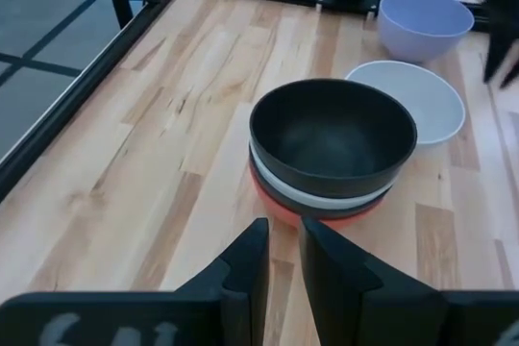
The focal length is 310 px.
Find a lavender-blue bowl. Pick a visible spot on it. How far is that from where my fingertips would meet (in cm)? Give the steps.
Where the fingertips would meet: pixel (282, 230), depth ≈ 11.0 cm
Lavender-blue bowl: pixel (425, 23), depth ≈ 57.2 cm
Ahead = object depth - fingertip depth = 57.2 - 11.0 = 46.2 cm
Right of the fingertips ≈ 30.8 cm
Down from the fingertips ≈ -30.2 cm
Total distance = √(ahead² + right² + down²) = √(46.2² + 30.8² + (-30.2)²) = 63.2 cm
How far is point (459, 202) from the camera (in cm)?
38.9
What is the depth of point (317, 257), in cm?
8.3
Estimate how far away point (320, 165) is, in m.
0.35
